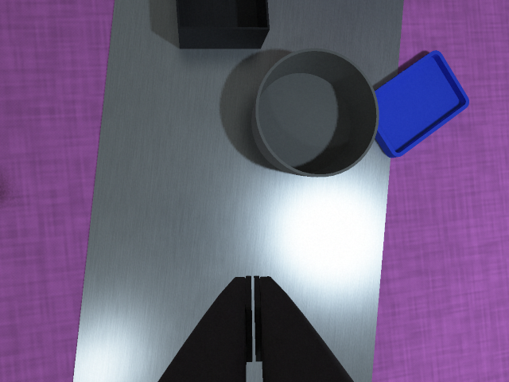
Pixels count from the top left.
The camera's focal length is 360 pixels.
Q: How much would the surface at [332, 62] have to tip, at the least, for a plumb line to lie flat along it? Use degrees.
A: 5
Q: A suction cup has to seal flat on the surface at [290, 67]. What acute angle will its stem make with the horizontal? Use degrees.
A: 6
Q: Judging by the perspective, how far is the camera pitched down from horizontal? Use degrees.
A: 80
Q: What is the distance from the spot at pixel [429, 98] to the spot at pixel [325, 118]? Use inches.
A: 5.1
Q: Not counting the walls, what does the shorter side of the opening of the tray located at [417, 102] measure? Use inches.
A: 2.6
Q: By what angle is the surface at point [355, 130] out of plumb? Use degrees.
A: 6
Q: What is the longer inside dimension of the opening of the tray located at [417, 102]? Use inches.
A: 4.2
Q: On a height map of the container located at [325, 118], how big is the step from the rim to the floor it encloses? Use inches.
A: 1.9
